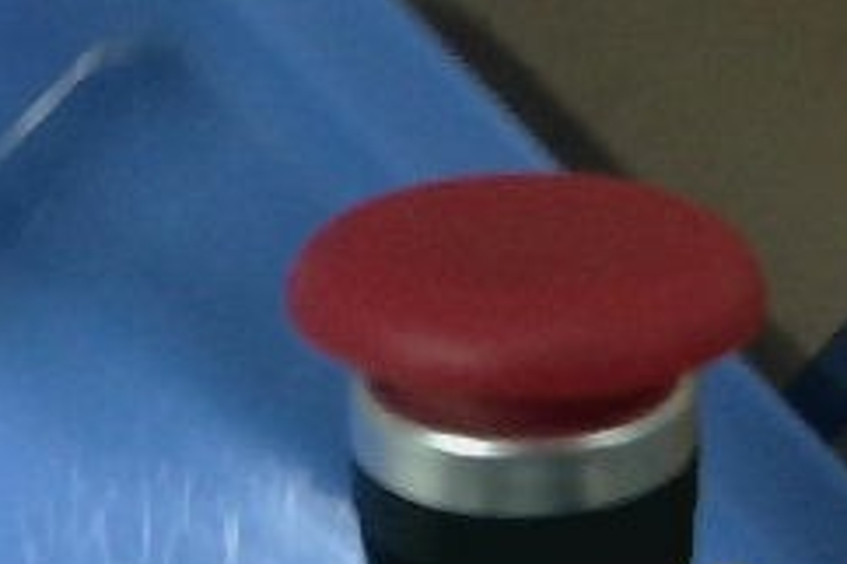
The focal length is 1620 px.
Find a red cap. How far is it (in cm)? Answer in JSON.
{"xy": [505, 306], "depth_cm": 12.9}
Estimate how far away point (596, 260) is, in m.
0.134
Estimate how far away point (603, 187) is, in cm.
14.8
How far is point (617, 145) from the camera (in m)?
0.227
